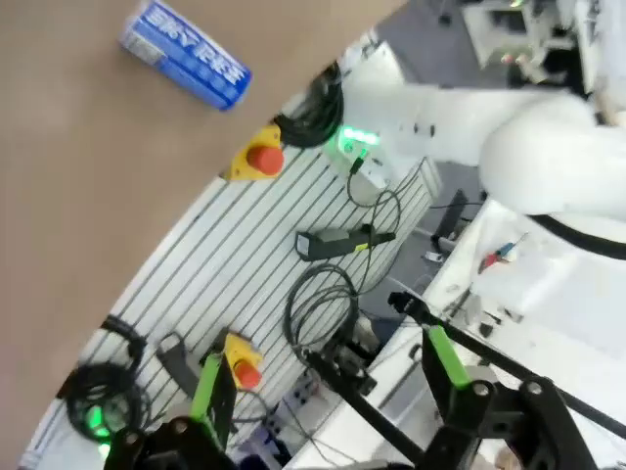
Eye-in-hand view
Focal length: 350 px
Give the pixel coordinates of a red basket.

no red basket visible

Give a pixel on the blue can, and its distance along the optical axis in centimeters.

x=187, y=54, 26.9 cm

